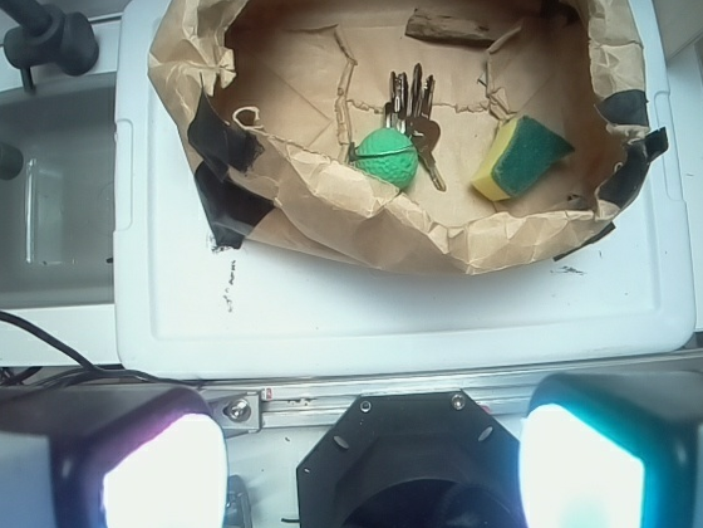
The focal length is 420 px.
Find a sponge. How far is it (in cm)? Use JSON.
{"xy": [525, 147], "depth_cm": 26.0}
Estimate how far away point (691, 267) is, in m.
0.29
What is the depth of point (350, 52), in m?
0.30
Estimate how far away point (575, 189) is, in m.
0.28
